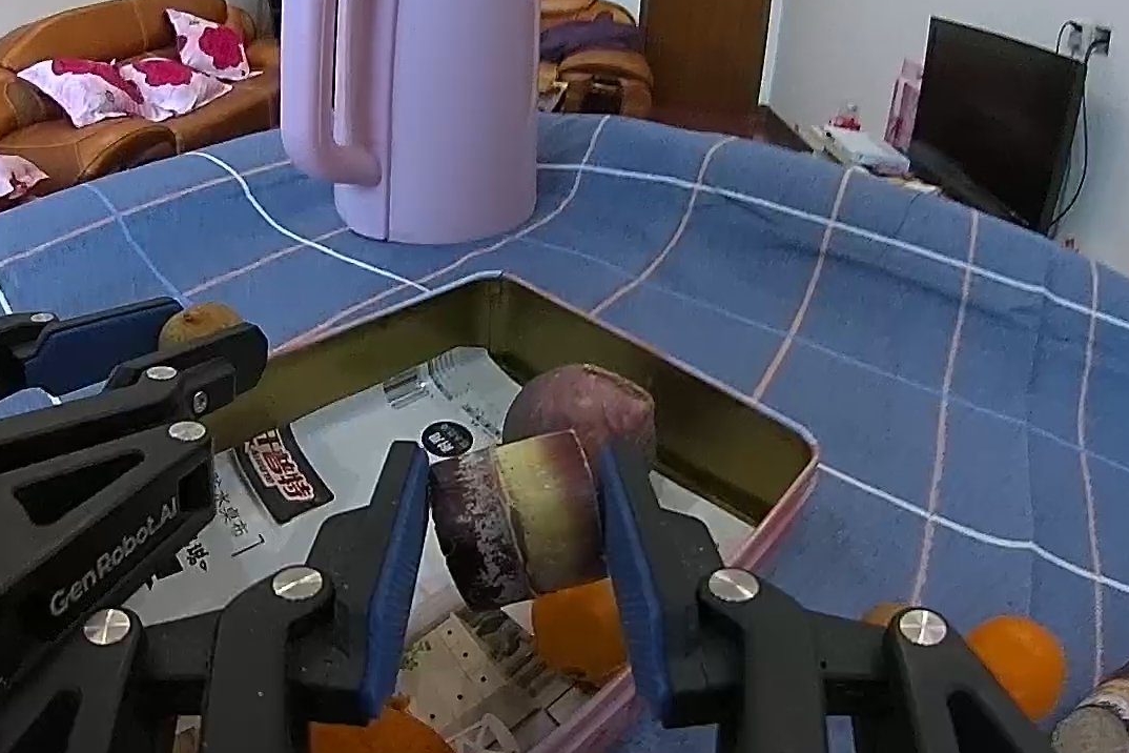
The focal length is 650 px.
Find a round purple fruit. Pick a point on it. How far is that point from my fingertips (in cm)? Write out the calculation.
Where the fingertips would meet: at (512, 471), depth ≈ 12.9 cm
Round purple fruit: at (580, 406), depth ≈ 18.4 cm
Forward = object depth - fingertip depth = 18.4 - 12.9 = 5.5 cm
Right of the fingertips ≈ 2.0 cm
Down from the fingertips ≈ -0.4 cm
Straight-line distance = √(forward² + right² + down²) = √(5.5² + 2.0² + (-0.4)²) = 5.9 cm
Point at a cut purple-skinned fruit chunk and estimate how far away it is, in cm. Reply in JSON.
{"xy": [517, 516], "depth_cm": 10.8}
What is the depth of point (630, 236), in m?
0.396
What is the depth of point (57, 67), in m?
1.783
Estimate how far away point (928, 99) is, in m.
1.668
